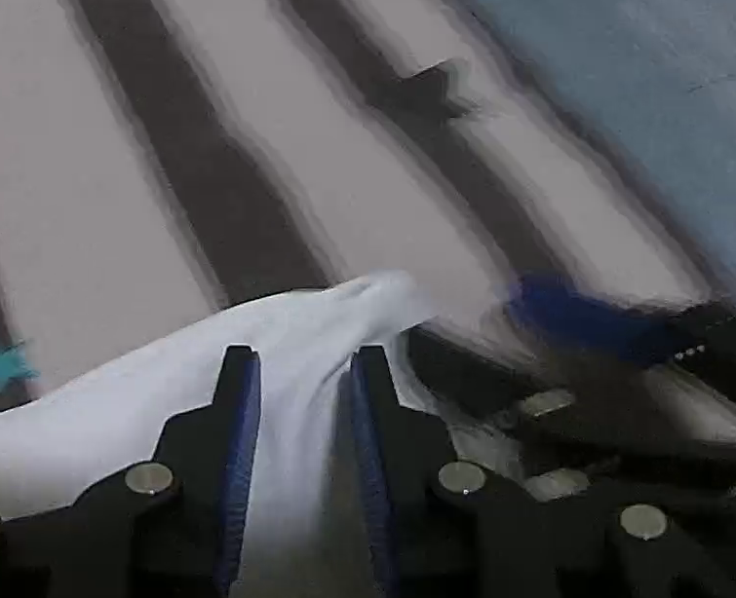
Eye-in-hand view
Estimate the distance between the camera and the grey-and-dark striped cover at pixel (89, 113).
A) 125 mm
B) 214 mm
B
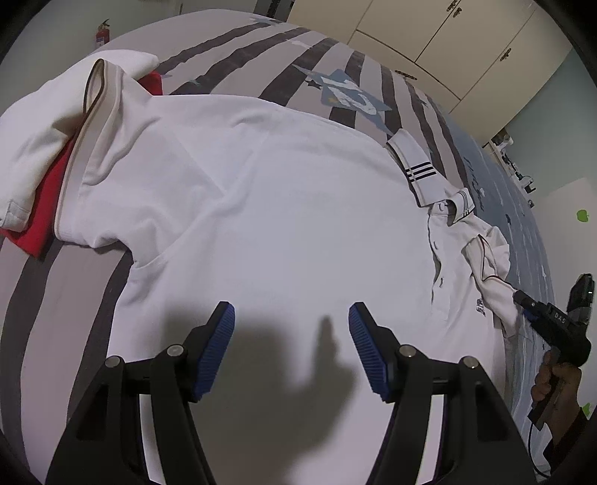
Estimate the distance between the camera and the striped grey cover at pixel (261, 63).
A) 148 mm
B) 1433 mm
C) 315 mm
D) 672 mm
C
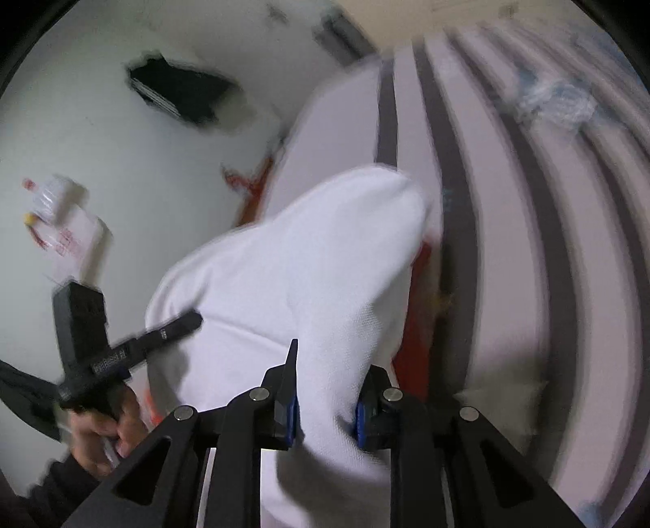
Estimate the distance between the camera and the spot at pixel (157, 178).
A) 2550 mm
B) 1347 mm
B
